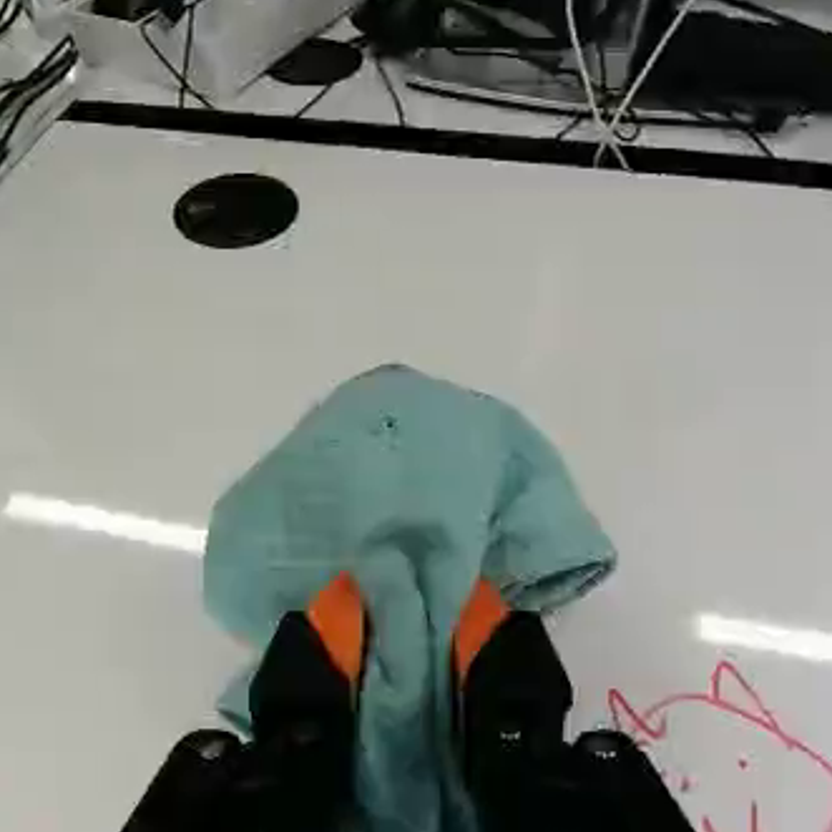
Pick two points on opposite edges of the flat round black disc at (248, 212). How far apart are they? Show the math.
Actual span ≈ 9.0 cm
Edges: (172, 212), (297, 212)
Span in the image = 297 − 172 = 125 px
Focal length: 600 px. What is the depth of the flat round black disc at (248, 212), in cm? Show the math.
Depth = focal length × actual span ÷ span in the image = 600 × 9.0 ÷ 125 = 43.2 cm
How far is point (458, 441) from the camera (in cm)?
15.4
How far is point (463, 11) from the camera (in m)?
0.536
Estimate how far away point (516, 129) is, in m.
0.477
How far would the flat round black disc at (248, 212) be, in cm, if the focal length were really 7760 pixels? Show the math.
Depth = focal length × actual span ÷ span in the image = 7760 × 9.0 ÷ 125 = 558.7 cm
